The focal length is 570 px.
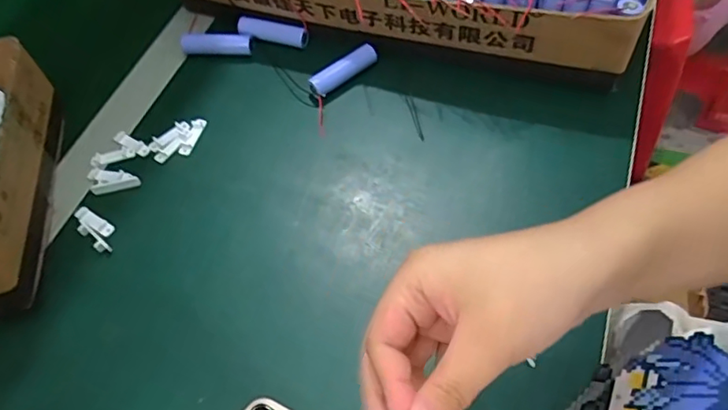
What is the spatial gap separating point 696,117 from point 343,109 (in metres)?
1.127

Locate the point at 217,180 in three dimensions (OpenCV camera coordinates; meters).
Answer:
(-0.117, -0.020, 0.453)

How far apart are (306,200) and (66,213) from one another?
0.186 meters

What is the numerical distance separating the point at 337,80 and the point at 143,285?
0.739 feet

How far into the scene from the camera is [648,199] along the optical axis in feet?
0.886

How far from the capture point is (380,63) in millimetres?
503

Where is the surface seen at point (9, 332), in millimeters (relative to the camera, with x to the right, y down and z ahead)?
(-245, 88, 393)

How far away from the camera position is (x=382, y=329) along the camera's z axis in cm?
24.6

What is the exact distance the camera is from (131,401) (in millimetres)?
360

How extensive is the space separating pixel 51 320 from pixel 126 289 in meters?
0.053

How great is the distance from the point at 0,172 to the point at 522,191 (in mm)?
366

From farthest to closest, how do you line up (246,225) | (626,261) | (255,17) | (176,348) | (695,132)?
(695,132) > (255,17) > (246,225) > (176,348) > (626,261)

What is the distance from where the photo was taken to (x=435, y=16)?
457mm

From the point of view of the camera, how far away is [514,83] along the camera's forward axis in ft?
1.580

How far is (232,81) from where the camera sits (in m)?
0.509

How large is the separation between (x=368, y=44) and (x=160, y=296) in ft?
0.882

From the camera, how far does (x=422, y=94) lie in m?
0.489

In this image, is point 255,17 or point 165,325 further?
point 255,17

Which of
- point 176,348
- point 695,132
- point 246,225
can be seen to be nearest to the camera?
point 176,348

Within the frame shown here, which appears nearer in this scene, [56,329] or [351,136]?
[56,329]

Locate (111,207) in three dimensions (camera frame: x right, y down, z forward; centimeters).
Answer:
(-19.6, 0.2, 44.2)

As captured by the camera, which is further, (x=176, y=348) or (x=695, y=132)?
(x=695, y=132)

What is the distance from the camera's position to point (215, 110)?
1.599ft
